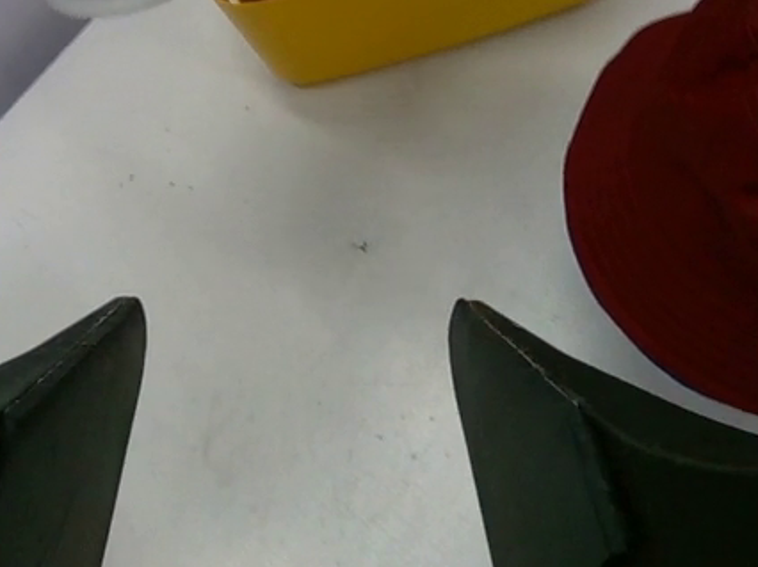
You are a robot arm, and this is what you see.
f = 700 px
When adding a border on one side to centre the maroon hat, which side gets the border, left or right?
right
Which way, right or left, would I slide the gripper in a photo edit to move it away from the maroon hat?
left
